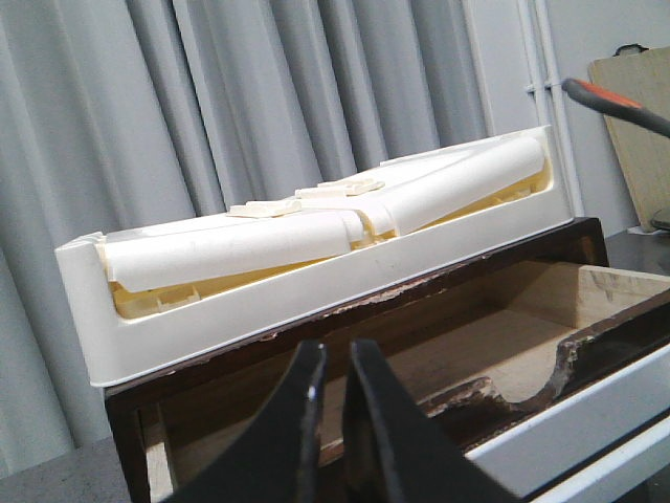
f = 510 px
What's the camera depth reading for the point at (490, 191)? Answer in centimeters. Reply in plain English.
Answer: About 34.4 centimetres from the camera.
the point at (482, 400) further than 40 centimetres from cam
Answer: no
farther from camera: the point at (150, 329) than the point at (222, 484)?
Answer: yes
